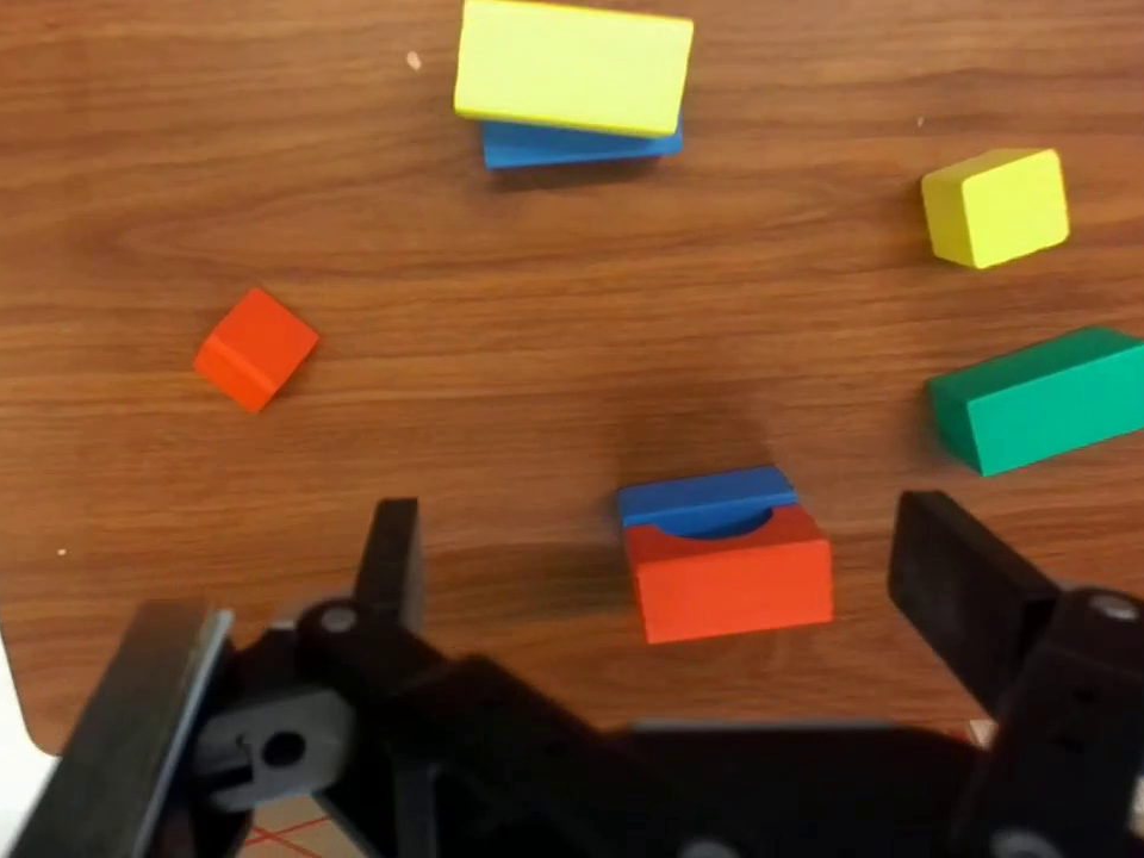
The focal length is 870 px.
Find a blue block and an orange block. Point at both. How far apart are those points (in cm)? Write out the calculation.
Blue block: at (704, 491), depth ≈ 31.5 cm
Orange block: at (734, 585), depth ≈ 28.0 cm
Difference in the image plane ≈ 2.8 cm
Depth difference = 31.5 - 28.0 = 3.5 cm
Total distance = sqrt(difference in the image plane^2 + depth difference^2) = sqrt(2.8^2 + 3.5^2) = 4.5 cm
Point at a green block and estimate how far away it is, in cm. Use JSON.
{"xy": [1055, 411], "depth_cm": 29.1}
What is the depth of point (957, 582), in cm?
13.9
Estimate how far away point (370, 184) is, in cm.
29.6
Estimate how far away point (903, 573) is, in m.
0.158
